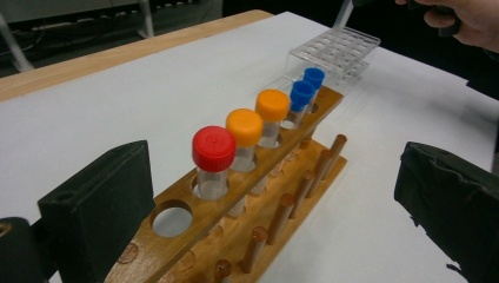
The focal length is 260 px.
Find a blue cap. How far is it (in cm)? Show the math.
Location: (304, 91)
Edges: (296, 111), (306, 81)
Apparent size = √((306 − 296)² + (111 − 81)²) = 32 px
Physical size ≈ 2.3 cm
Depth = focal length × physical size ÷ apparent size = 260 × 2.3 ÷ 32 = 18.7 cm
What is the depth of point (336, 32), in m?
0.401
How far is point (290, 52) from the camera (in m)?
0.342
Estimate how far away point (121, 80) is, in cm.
37.3
